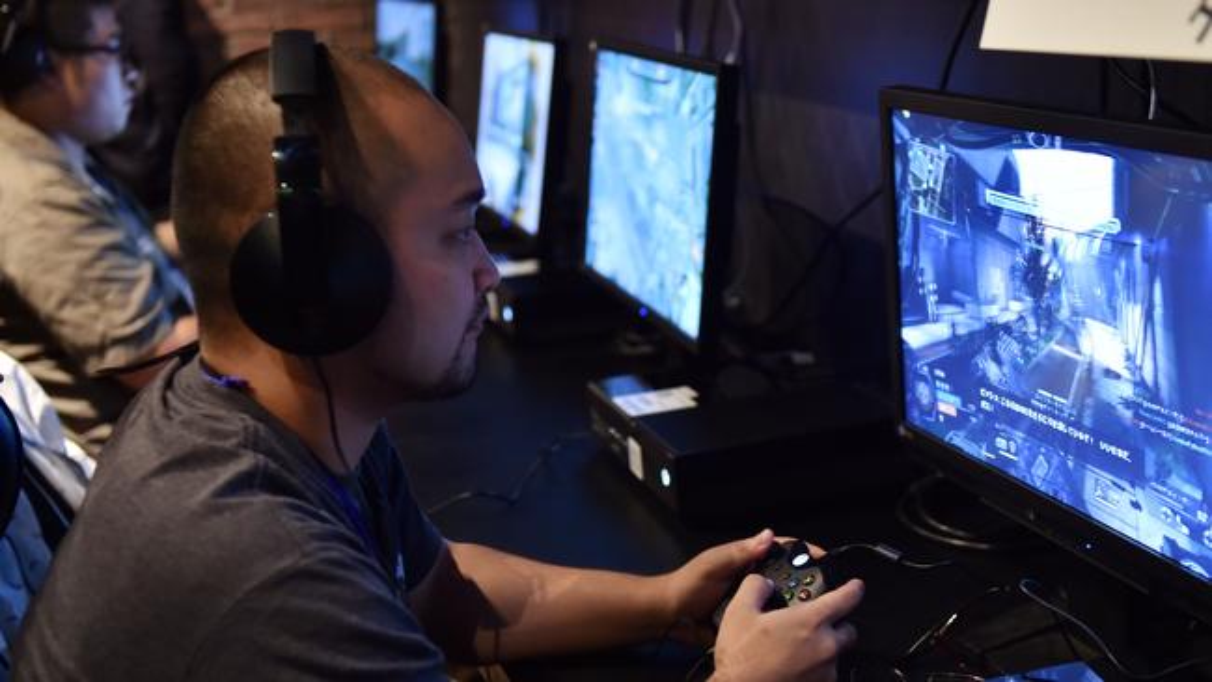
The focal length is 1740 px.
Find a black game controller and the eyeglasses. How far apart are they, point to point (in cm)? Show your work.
Black game controller: at (785, 576), depth ~ 135.8 cm
Eyeglasses: at (99, 49), depth ~ 198.2 cm
Difference in the image plane ~ 88.3 cm
Depth difference = 198.2 - 135.8 = 62.4 cm
Distance = sqrt(difference in the image plane**2 + depth difference**2) = sqrt(88.3**2 + 62.4**2) = 108.1 cm
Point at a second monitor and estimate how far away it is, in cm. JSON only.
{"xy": [662, 189], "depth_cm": 179.5}
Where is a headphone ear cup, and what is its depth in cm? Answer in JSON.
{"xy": [338, 274], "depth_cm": 118.2}
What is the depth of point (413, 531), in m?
1.435
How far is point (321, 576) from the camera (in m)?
1.149
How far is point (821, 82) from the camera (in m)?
1.922
